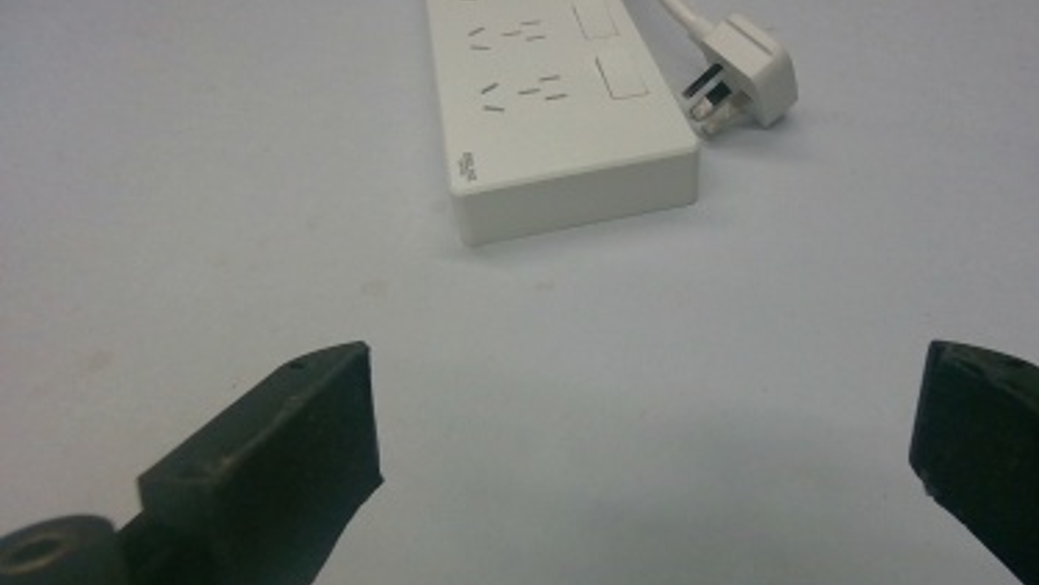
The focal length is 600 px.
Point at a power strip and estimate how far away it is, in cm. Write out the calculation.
Location: (569, 134)
Opposite edges: (445, 122), (673, 93)
Size in pixels = sqrt((673 - 445)**2 + (122 - 93)**2) = 230 px
Physical size ~ 8.4 cm
Depth = focal length * physical size / size in pixels = 600 * 8.4 / 230 = 21.9 cm
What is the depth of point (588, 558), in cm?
14.8
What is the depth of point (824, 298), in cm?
19.3
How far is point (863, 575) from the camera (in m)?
0.142
